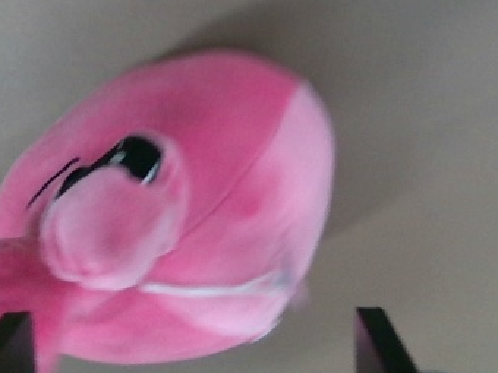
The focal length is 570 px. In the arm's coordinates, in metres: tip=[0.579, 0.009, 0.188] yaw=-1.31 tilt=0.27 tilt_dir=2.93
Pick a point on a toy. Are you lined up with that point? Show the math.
Toy: at (157, 225)
Spot straight below the gripper: (224, 210)
Error right in the image ≈ -0.021 m
Error up in the image ≈ 0.006 m, after correcting for the viewing angle (in raw pixels, the point is below the landing spot)
Image right, in the arm's axes = (cos(yaw), sin(yaw)) = (cos(-1.31), sin(-1.31)) = (0.258, -0.966)
Image up, in the arm's axes = (-sin(yaw), cos(yaw)) = (0.966, 0.258)
Move = error right · image right + error up · image up = -0.021 · (0.258, -0.966) + 0.006 · (0.966, 0.258) = (0.000, 0.022) m
New position = tip + move = (0.579, 0.009) + (0.000, 0.022) = (0.579, 0.031) m
Length of the move = √(0.000² + 0.022²) = 0.022 m
Lined up (within 0.02 m)? 0.022 ≥ 0.02, so no
